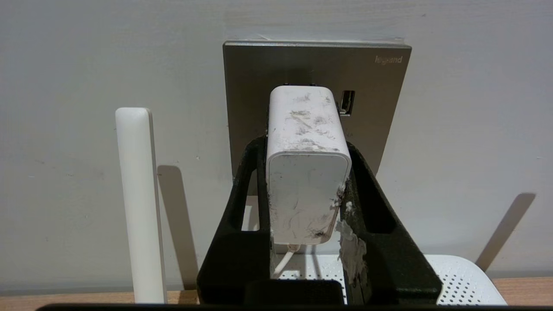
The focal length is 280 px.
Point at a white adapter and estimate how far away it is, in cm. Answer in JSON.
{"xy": [308, 167], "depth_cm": 10.2}
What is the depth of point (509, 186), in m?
0.185
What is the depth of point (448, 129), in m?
0.158
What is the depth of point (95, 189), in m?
0.169
